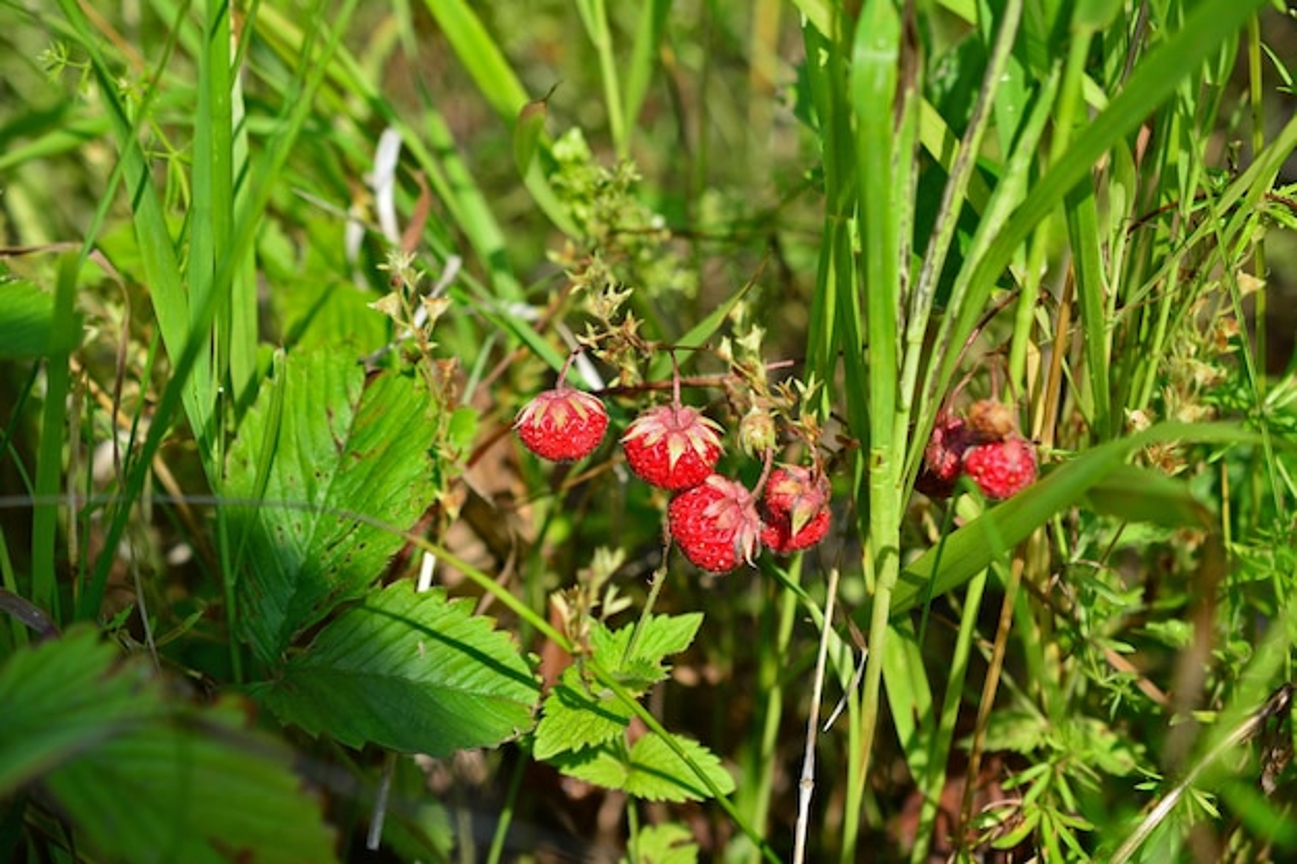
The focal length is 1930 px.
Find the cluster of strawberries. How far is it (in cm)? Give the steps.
Pixel: (688, 473)
Edge pixels: (531, 402), (821, 539)
Size in pixels = √((821 − 531)² + (539 − 402)²) = 321 px
Physical size ≈ 4.3 cm
Depth = focal length × physical size ÷ size in pixels = 1930 × 4.3 ÷ 321 = 25.9 cm
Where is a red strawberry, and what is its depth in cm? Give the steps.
Pixel: (672, 446)
Edge pixels: (622, 444), (719, 448)
Size in pixels = √((719 − 622)² + (448 − 444)²) = 97 px
Physical size ≈ 1.3 cm
Depth = focal length × physical size ÷ size in pixels = 1930 × 1.3 ÷ 97 = 25.9 cm
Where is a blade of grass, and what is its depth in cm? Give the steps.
Pixel: (1039, 510)
Edge pixels: (856, 614), (1229, 423)
Size in pixels = √((1229 − 856)² + (614 − 423)²) = 419 px
Physical size ≈ 5.0 cm
Depth = focal length × physical size ÷ size in pixels = 1930 × 5.0 ÷ 419 = 23.0 cm
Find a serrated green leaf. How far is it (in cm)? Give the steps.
Pixel: (324, 492)
Edge pixels: (262, 657), (361, 367)
Size in pixels = √((361 − 262)² + (657 − 367)²) = 306 px
Physical size ≈ 4.5 cm
Depth = focal length × physical size ÷ size in pixels = 1930 × 4.5 ÷ 306 = 28.4 cm
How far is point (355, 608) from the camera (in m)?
0.271
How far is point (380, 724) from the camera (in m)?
0.257
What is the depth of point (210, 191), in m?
0.262
